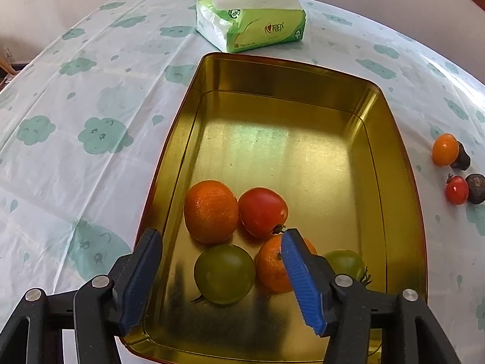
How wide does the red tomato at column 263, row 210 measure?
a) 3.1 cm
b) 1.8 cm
a
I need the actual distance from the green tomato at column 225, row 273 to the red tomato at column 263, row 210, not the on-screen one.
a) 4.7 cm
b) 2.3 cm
a
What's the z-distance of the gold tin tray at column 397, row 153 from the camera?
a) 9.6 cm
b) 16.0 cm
b
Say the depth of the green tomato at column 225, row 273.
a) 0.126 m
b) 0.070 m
a
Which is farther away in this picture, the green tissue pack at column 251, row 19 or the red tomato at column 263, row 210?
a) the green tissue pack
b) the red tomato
a
